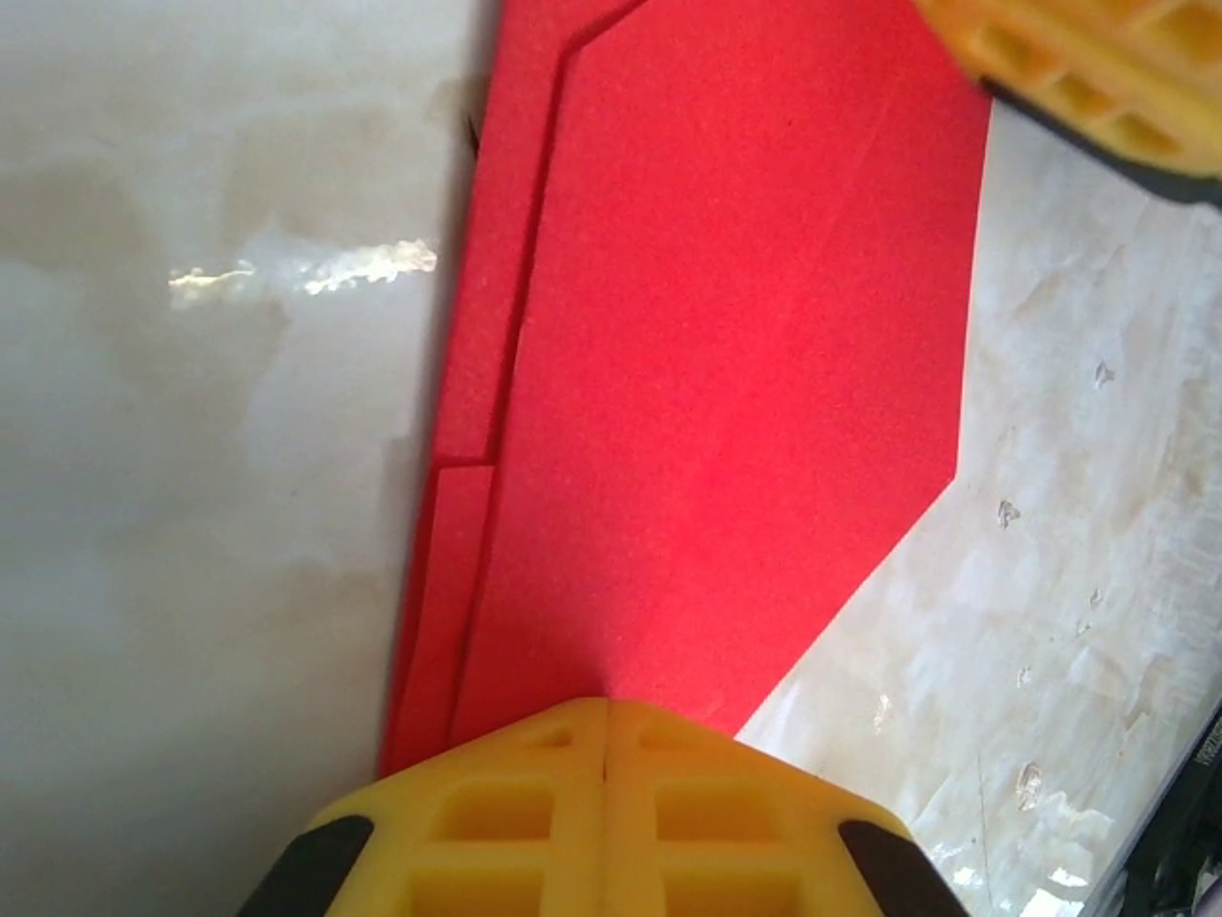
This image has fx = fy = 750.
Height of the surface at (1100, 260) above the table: 0.0 centimeters
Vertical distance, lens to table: 6.5 centimeters
